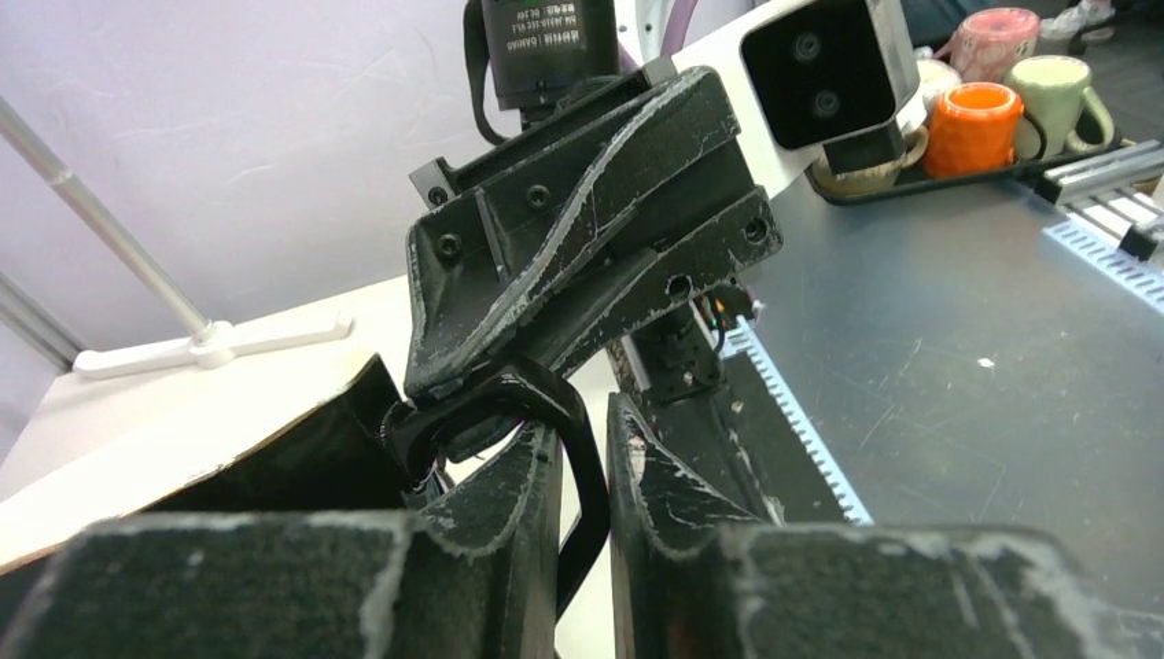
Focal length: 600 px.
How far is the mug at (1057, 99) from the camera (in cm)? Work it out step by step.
Physical size ≈ 12.1 cm
Edge pixels: (1038, 57), (1082, 152)
Size in pixels = √((1082 - 1038)² + (152 - 57)²) = 105 px
Distance = focal length × physical size / size in pixels = 600 × 12.1 / 105 = 69.1 cm
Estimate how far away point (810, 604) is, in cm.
3.1
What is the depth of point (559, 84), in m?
0.24
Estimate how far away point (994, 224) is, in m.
0.65
